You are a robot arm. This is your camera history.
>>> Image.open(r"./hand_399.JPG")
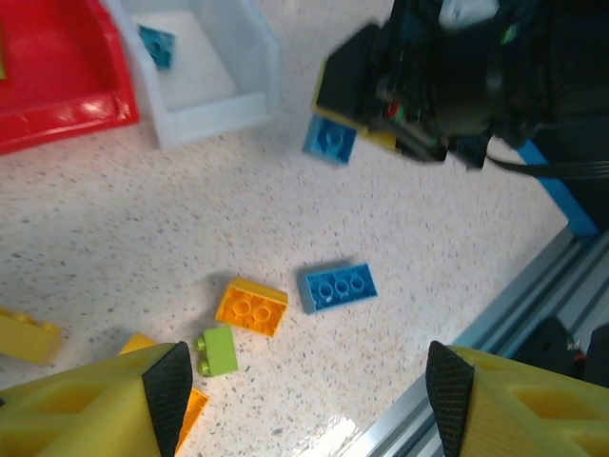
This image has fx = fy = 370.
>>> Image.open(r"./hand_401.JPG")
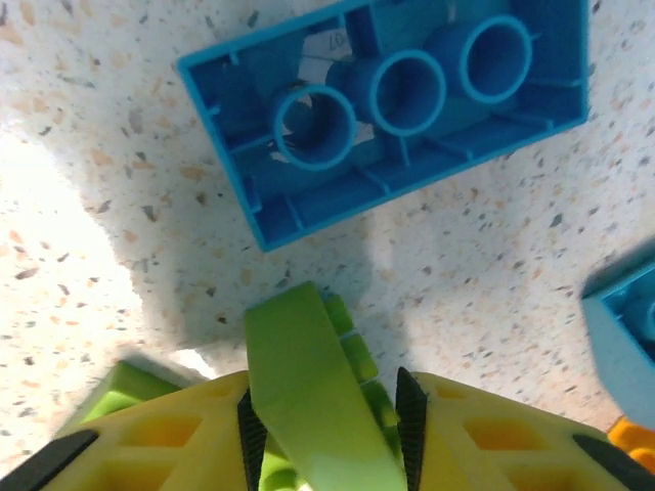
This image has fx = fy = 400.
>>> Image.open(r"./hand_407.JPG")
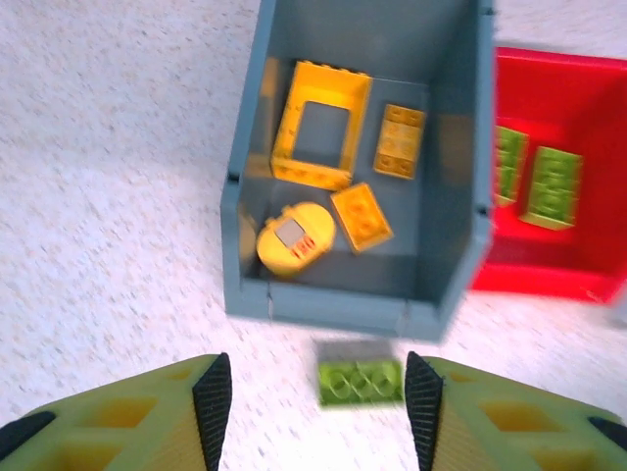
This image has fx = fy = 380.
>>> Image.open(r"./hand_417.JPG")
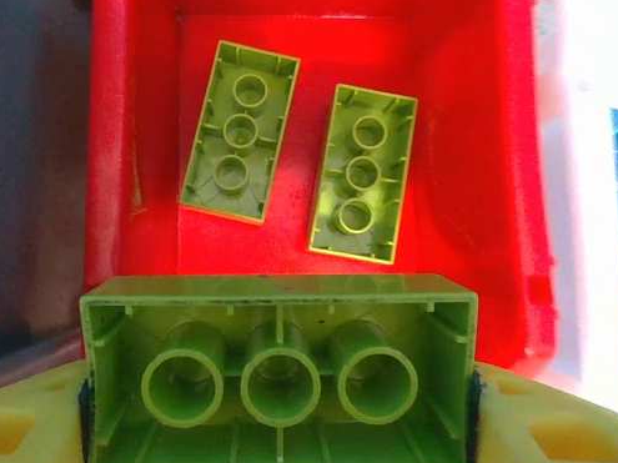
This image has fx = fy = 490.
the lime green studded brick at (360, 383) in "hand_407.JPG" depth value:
281 mm.
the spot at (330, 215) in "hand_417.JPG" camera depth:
186 mm.
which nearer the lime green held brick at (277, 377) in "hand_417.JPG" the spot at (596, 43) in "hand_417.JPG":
The lime green held brick at (277, 377) in "hand_417.JPG".
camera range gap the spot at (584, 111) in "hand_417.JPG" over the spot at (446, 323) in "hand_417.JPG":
50 mm.
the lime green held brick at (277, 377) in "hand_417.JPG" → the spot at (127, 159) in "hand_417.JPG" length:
70 mm.
